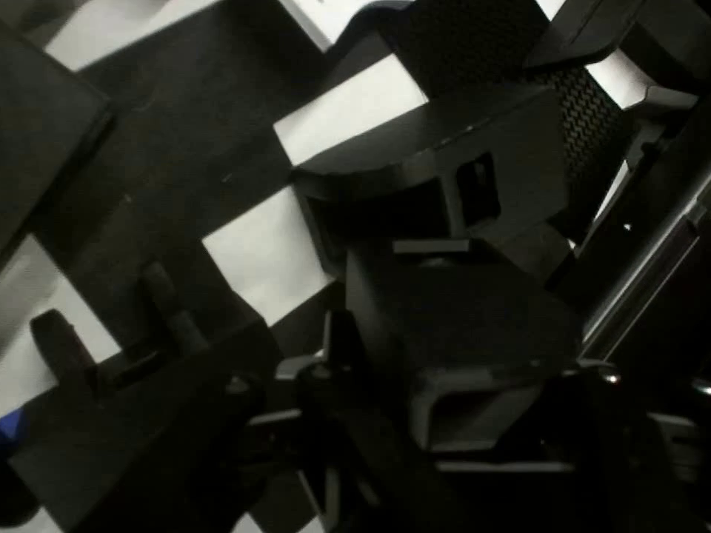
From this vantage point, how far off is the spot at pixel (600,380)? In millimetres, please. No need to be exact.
125 millimetres.
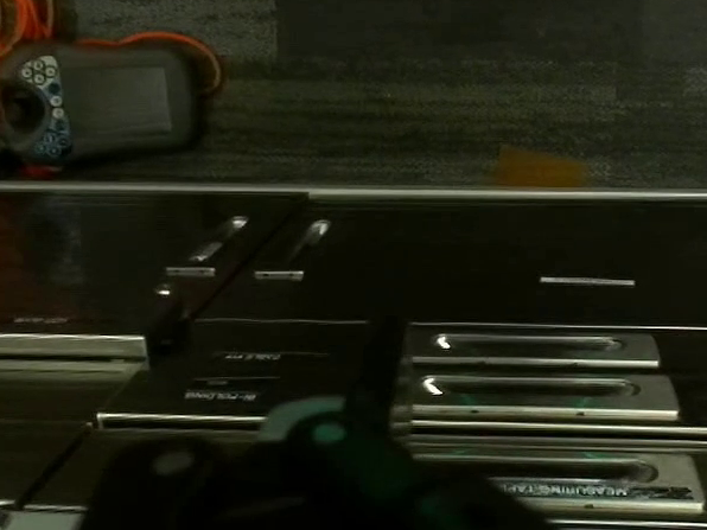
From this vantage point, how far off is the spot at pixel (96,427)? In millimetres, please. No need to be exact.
612 millimetres.
